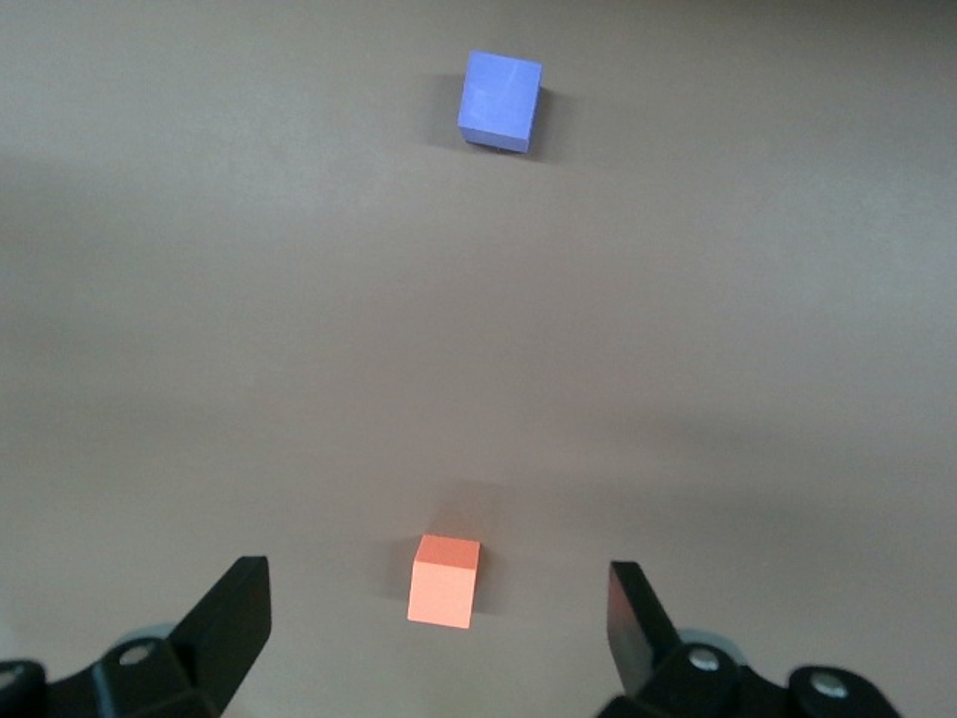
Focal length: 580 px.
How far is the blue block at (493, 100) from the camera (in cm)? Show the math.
Real size: about 5.9 cm
Endpoints: (463, 95), (534, 108)
Size in the image = sqrt((534 - 463)^2 + (108 - 95)^2) = 72 px
Distance from the camera = focal length * real size / size in the image = 580 * 5.9 / 72 = 47.5 cm
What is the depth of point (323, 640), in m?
0.63
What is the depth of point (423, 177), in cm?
54.2
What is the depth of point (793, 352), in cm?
54.9
